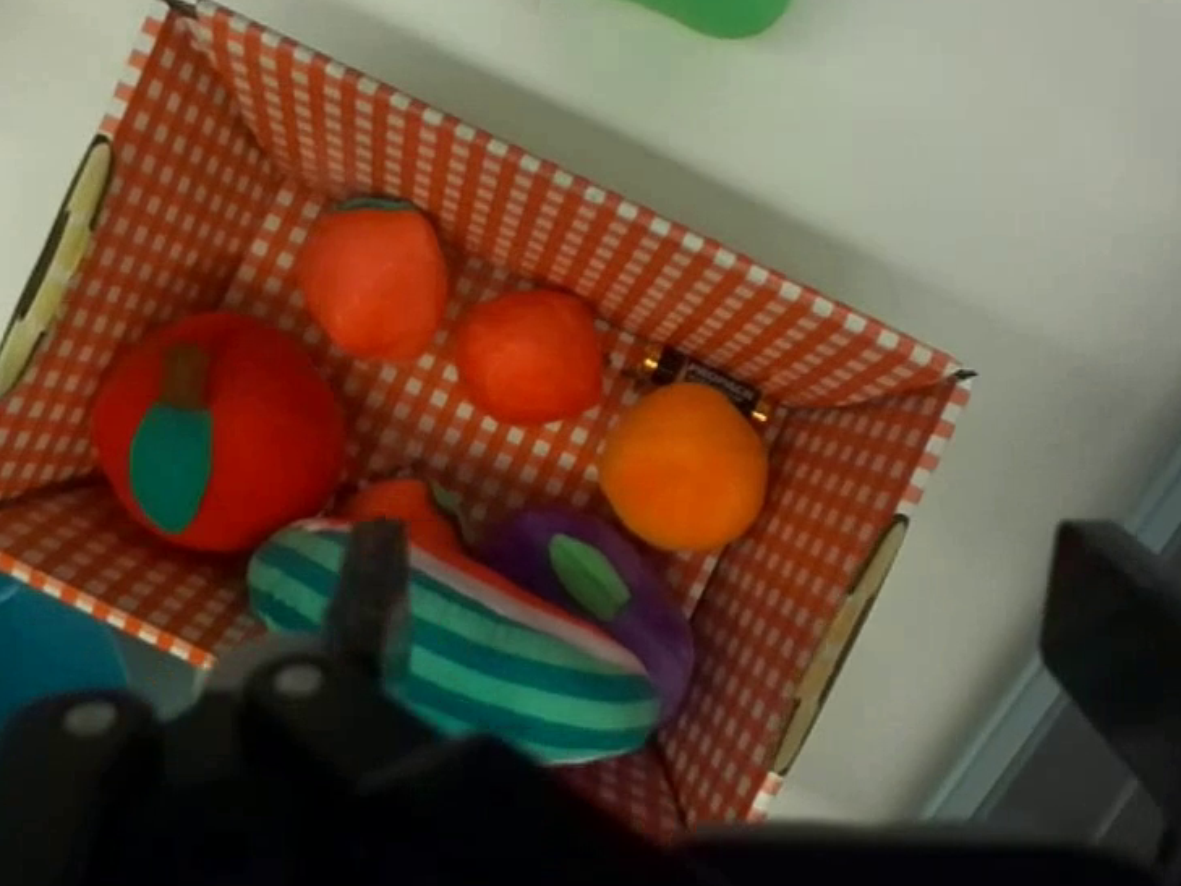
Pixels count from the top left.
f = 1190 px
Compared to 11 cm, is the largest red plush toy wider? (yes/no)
no

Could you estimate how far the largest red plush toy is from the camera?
about 37.2 cm

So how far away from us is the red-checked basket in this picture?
about 35.8 cm

